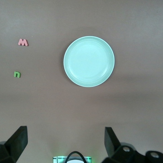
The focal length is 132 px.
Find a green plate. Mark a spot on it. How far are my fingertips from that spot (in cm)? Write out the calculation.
Where the fingertips would meet: pixel (67, 129), depth ≈ 16.4 cm
Green plate: pixel (89, 61), depth ≈ 53.0 cm
Ahead = object depth - fingertip depth = 53.0 - 16.4 = 36.6 cm
Right of the fingertips ≈ 6.4 cm
Down from the fingertips ≈ -14.2 cm
Total distance = √(ahead² + right² + down²) = √(36.6² + 6.4² + (-14.2)²) = 39.8 cm
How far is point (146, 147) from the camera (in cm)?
63.9
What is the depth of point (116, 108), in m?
0.586
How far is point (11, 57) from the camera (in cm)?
52.8
